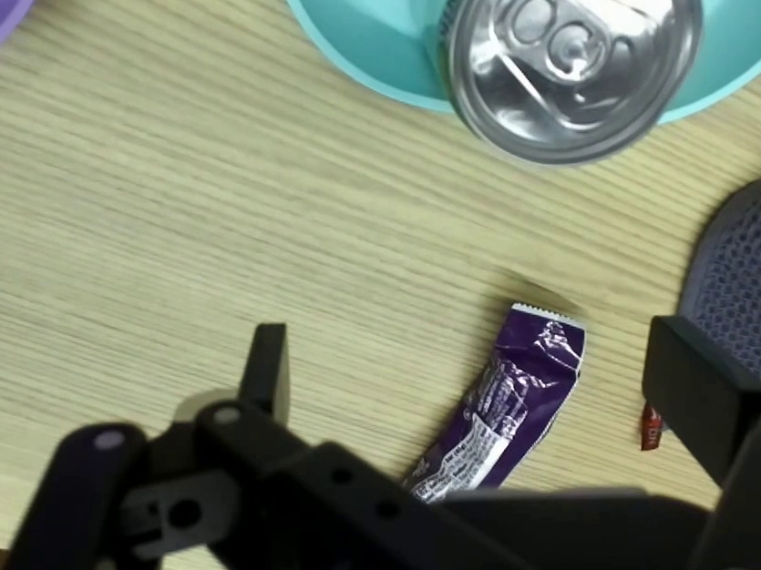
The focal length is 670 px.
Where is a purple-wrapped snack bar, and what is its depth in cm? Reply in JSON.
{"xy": [509, 406], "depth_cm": 29.1}
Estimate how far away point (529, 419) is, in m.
0.293
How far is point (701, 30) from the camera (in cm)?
14.1
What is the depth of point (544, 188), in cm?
27.4
